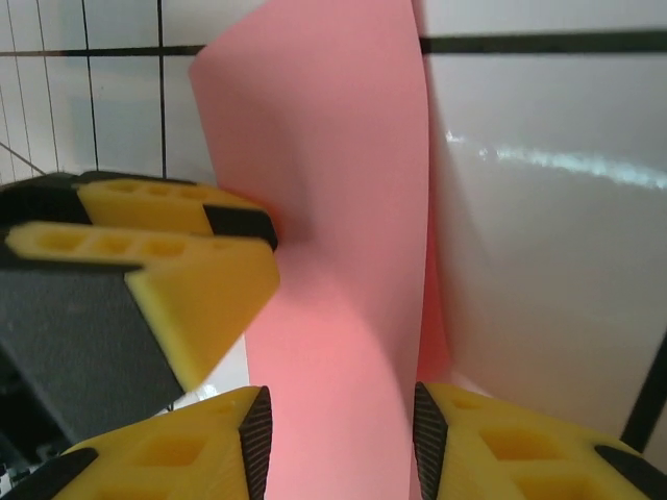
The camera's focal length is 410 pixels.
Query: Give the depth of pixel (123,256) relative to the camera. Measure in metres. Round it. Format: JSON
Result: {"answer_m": 0.10}
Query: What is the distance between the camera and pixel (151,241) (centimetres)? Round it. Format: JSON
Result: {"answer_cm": 11}
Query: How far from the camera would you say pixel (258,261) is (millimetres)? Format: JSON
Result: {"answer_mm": 113}
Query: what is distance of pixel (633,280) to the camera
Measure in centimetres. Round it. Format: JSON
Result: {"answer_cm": 7}
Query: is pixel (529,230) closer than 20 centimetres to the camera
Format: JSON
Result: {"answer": true}
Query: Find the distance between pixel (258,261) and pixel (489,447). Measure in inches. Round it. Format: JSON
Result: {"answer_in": 3}
